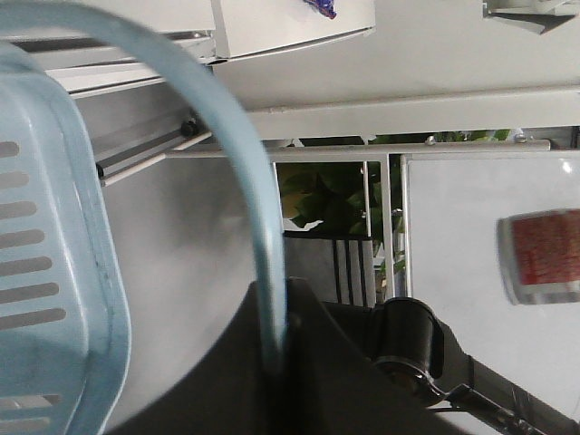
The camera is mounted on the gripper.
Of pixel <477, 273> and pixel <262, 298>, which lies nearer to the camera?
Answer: Pixel <262, 298>
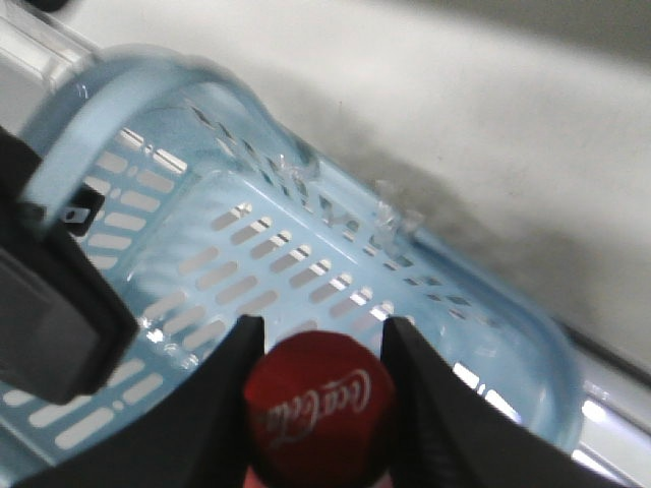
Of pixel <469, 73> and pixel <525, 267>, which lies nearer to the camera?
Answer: Pixel <525, 267>
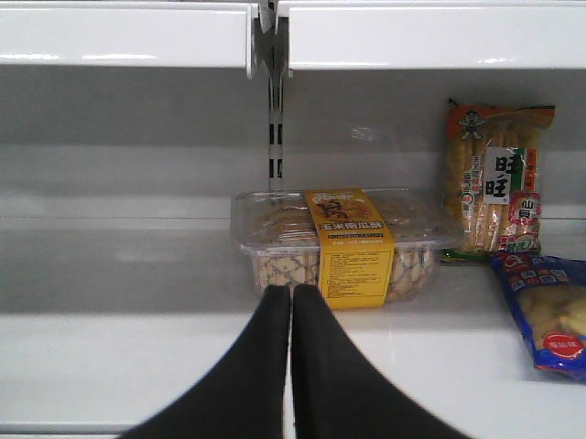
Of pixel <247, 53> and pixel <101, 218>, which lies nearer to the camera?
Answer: Pixel <247, 53>
